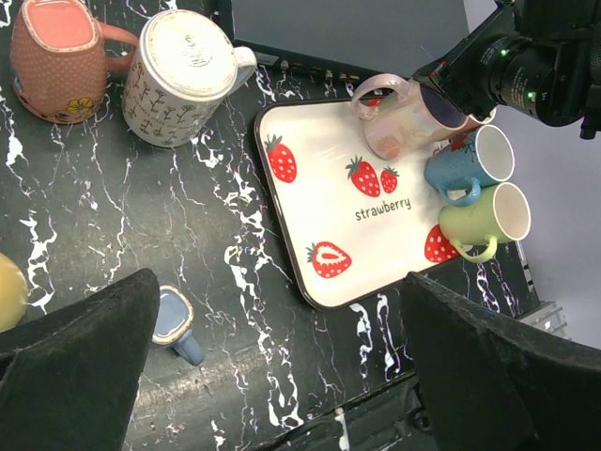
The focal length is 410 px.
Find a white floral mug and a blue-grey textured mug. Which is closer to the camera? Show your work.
White floral mug: at (191, 69), depth ≈ 34.3 cm
Blue-grey textured mug: at (472, 163), depth ≈ 54.1 cm
Depths: 34.3 < 54.1
Closer: white floral mug
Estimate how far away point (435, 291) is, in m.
0.117
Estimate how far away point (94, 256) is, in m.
0.388
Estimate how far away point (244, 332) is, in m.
0.447
